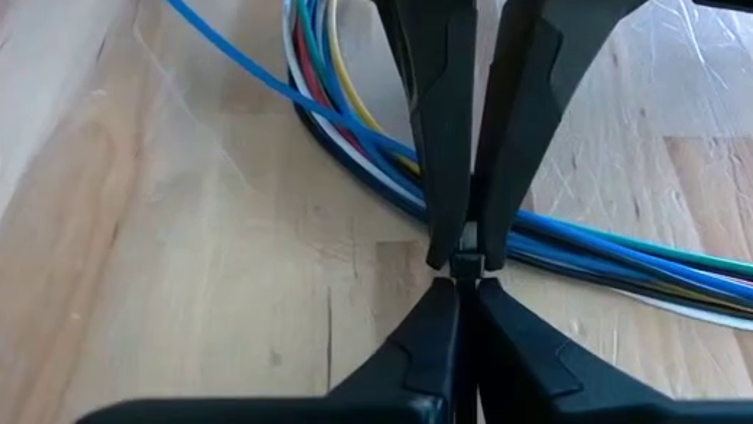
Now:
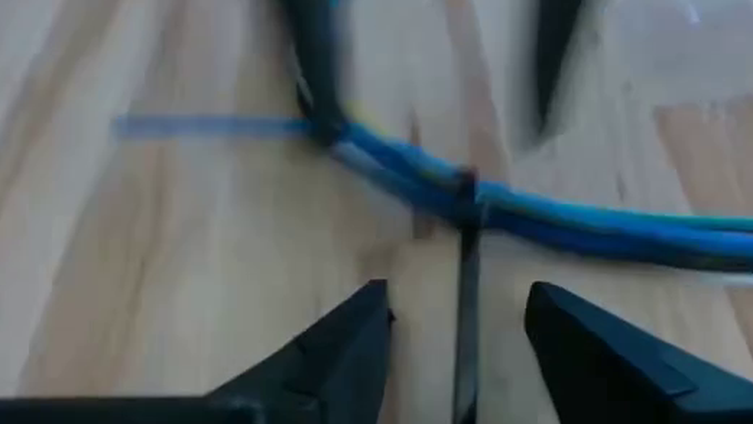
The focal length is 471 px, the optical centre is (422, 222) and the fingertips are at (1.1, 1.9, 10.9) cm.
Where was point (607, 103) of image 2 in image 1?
[625, 124]
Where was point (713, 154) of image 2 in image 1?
[717, 189]
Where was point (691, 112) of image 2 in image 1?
[699, 145]
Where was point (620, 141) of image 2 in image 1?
[635, 163]
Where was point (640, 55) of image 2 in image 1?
[653, 84]
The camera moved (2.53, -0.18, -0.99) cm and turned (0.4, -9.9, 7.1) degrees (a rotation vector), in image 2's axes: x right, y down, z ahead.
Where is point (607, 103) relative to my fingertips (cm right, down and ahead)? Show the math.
Same point in image 1: (625, 124)
Lens distortion: small
With the camera's turn undone = (625, 124) rotated by (-0.4, 9.9, -7.1) degrees = (714, 86)
Parallax in x = 714 - 607 = 107 px
Pixels from centre = 714 - 422 = 292 px
Depth = (focal length × move right - pixels from centre × move ahead) / parallax = (471 × 2.53 - 292 × (-0.99)) / 107 = (1191.63 - (-289.08)) / 107 = 1480.71 / 107 = 13.8 cm
Right of the camera = (x - centre x) × depth / focal length = (607 - 422) × 13.8 / 471 = 5.4 cm
Down from the camera = (y - centre y) × depth / focal length = (103 - 222) × 13.8 / 471 = -3.5 cm
Offset = (right, down, depth) - fingertips = (5.4, -3.5, 13.8) - (1.1, 1.9, 10.9) = (4.3, -5.4, 2.9) cm
Would closing now pinch that exact spot? no
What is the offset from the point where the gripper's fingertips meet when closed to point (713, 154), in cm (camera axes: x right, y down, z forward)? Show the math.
Same point in image 1: (717, 189)
Lens distortion: small
With the camera's turn undone = (717, 189) rotated by (-0.4, 9.9, -7.1) degrees = (837, 141)
Parallax in x = 837 - 713 = 124 px
Pixels from centre = 837 - 422 = 415 px
Depth = (focal length × move right - pixels from centre × move ahead) / parallax = (471 × 2.53 - 415 × (-0.99)) / 124 = (1191.63 - (-410.85)) / 124 = 1602.48 / 124 = 12.9 cm
Right of the camera = (x - centre x) × depth / focal length = (713 - 422) × 12.9 / 471 = 8.0 cm
Down from the camera = (y - centre y) × depth / focal length = (154 - 222) × 12.9 / 471 = -1.9 cm
Offset = (right, down, depth) - fingertips = (8.0, -1.9, 12.9) - (1.1, 1.9, 10.9) = (6.9, -3.8, 2.0) cm
Would closing now pinch that exact spot? no
